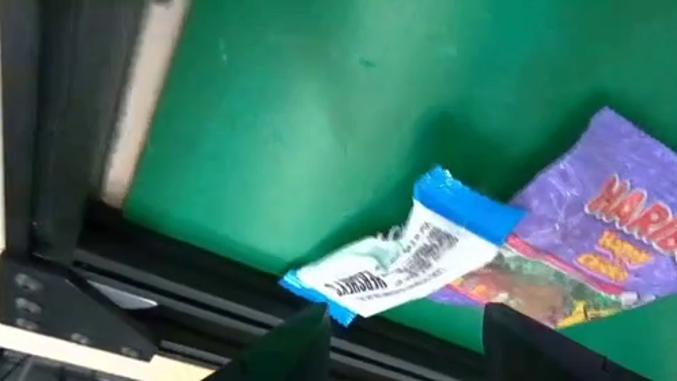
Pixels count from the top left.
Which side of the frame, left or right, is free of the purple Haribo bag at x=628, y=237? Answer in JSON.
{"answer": "left"}
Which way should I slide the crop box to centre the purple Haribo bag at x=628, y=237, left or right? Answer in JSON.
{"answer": "right"}
